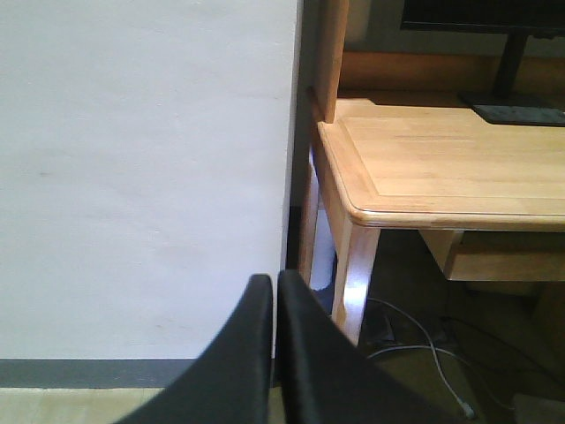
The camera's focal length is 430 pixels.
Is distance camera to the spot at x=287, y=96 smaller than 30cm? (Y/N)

N

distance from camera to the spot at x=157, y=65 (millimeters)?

Maybe 718mm.

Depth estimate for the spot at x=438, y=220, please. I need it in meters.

Depth: 0.54m.

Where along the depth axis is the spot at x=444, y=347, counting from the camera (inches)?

That's 51in.

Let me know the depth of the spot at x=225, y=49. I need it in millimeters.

710mm, roughly.

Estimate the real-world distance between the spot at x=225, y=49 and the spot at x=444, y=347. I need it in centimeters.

Around 108cm, point to point.

